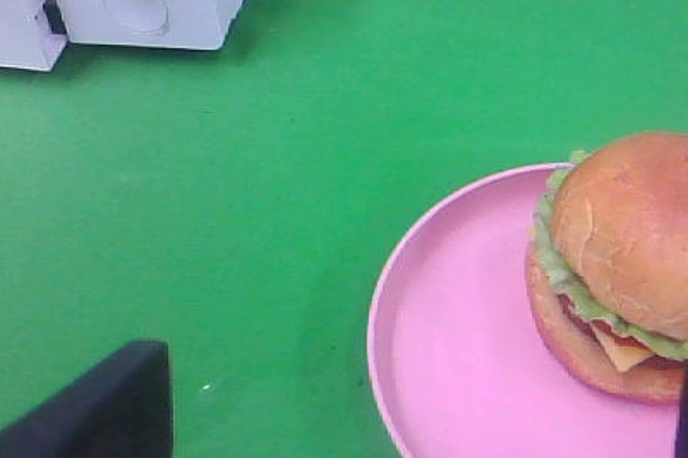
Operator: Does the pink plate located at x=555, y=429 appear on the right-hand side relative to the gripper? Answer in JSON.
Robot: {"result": true}
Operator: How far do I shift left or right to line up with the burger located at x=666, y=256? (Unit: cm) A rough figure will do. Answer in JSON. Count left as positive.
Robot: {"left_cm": -9}
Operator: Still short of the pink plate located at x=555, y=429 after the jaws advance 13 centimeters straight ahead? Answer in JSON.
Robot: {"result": true}
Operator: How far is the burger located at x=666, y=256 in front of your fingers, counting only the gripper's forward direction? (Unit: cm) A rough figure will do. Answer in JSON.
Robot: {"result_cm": 19}
